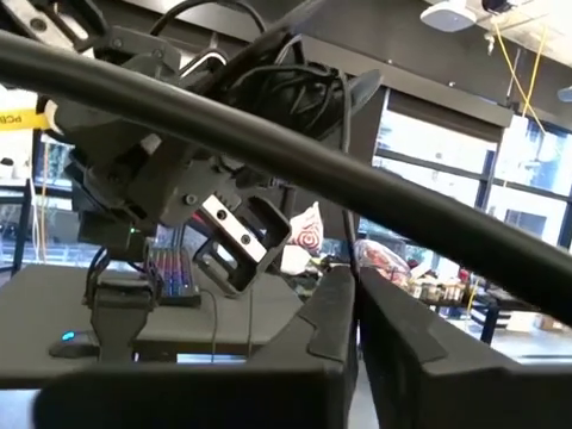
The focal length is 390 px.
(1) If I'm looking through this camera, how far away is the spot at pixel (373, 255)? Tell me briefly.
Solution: 2.44 metres or so.
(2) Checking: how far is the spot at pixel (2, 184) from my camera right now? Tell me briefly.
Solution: I'd say 2.61 metres.
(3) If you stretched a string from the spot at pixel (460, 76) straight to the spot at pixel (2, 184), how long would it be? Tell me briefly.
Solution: 3.85 metres or so.
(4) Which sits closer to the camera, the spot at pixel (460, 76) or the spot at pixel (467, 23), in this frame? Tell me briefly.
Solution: The spot at pixel (467, 23) is nearer.
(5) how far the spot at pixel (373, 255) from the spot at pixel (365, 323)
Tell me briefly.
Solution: Around 2.43 metres.
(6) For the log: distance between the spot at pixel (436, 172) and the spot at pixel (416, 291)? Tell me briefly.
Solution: Estimated: 2.04 metres.
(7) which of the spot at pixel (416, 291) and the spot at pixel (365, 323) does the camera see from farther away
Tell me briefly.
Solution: The spot at pixel (416, 291) is the farther one.
